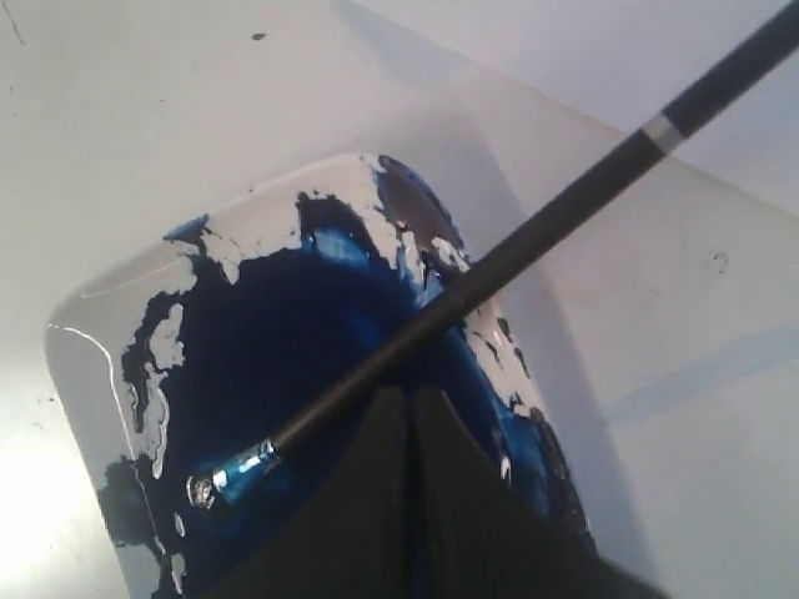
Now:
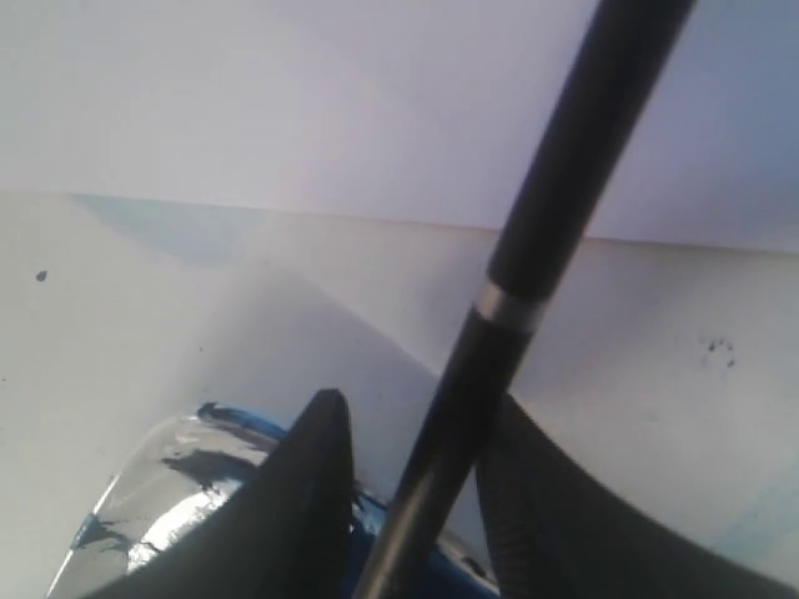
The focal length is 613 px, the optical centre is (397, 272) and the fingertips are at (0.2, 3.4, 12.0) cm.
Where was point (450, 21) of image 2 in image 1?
out of view
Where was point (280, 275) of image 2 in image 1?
[453, 109]
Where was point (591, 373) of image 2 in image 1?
[630, 251]
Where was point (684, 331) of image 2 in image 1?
[704, 242]
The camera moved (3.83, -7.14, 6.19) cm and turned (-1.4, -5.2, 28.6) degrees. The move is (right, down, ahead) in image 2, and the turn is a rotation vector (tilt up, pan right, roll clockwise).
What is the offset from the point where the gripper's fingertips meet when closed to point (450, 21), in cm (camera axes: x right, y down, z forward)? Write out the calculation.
Match in image 1: out of view, so can't triangulate
Depth ≈ 11.4 cm
Right of the camera = (x − centre x) × depth ÷ focal length = (450 − 397) × 11.4 ÷ 613 = 1.0 cm
Down from the camera = (y − centre y) × depth ÷ focal length = (21 − 272) × 11.4 ÷ 613 = -4.7 cm
Offset = (right, down, depth) − fingertips = (1.0, -4.7, 11.4) − (0.2, 3.4, 12.0) = (0.8, -8.1, -0.6) cm
Between the fingers? no
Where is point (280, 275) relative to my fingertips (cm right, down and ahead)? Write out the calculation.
Match in image 1: (453, 109)
Lens distortion: small
Corrected for the turn = (453, 109) rotated by (1.4, 5.2, -28.6) degrees = (418, 72)
Parallax in y = 72 − 275 = -203 px
Pixels from centre = 72 − 272 = -200 px
Depth = (focal length × move down − pixels from centre × move ahead) ÷ parallax = (613 × (-7.14) − (-200) × 6.19) ÷ (-203) = (-4376.82 − (-1238)) ÷ (-203) = -3138.82 ÷ (-203) = 15.5 cm
Right of the camera = (x − centre x) × depth ÷ focal length = (280 − 397) × 15.5 ÷ 613 = -3.0 cm
Down from the camera = (y − centre y) × depth ÷ focal length = (275 − 272) × 15.5 ÷ 613 = 0.1 cm
Offset = (right, down, depth) − fingertips = (-3.0, 0.1, 15.5) − (0.2, 3.4, 12.0) = (-3.2, -3.3, 3.5) cm
Between the fingers? no
